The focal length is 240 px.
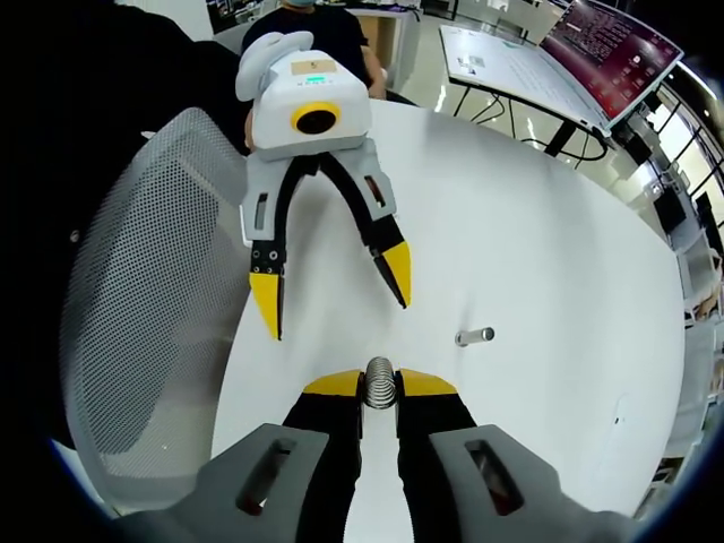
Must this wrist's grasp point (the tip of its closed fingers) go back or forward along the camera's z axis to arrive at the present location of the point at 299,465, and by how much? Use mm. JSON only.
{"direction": "back", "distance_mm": 84}

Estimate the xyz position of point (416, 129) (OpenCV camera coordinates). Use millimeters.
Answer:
(75, -225, 339)

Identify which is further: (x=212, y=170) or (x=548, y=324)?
(x=548, y=324)

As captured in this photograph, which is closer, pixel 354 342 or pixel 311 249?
pixel 354 342

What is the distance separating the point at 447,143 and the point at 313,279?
11.43 inches

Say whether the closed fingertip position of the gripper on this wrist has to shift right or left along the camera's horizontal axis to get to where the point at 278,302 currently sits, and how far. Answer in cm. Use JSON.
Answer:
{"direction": "left", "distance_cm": 6.6}

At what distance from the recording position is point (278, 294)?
0.150 m

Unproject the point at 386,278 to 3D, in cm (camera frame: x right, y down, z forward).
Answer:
(1.1, 0.8, 17.6)

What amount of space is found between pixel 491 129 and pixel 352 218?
0.336 metres

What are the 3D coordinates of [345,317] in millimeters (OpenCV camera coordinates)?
(-25, 48, 229)

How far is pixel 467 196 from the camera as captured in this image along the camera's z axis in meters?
0.290

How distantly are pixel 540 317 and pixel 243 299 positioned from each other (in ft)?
1.202

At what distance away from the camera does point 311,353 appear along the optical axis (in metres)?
0.215

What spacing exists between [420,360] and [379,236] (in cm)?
12.8

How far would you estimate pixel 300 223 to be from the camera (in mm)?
268

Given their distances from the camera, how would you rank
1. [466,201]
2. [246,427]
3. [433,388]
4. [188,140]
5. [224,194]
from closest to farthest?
[433,388], [188,140], [246,427], [224,194], [466,201]

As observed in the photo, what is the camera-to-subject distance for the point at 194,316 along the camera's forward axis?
0.205 m

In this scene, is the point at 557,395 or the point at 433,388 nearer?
the point at 433,388

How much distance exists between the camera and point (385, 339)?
0.729 ft

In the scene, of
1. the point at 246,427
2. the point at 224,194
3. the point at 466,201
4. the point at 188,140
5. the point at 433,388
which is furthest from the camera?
the point at 466,201

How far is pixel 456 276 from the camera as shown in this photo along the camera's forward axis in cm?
24.8

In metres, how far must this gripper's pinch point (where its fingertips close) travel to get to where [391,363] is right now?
0.095

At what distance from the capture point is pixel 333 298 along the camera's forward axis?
236mm

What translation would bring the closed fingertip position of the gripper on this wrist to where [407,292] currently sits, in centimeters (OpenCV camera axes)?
(2.3, -4.4, 5.0)

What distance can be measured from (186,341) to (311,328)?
148mm

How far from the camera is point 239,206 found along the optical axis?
24.3cm
